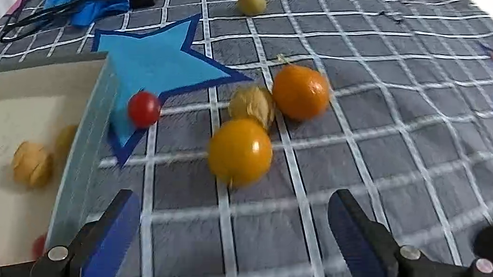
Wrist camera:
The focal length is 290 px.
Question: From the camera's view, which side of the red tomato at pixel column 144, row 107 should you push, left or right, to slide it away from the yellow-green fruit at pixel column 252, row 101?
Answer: Right.

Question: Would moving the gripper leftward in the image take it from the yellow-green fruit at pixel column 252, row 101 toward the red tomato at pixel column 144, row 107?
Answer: Yes.

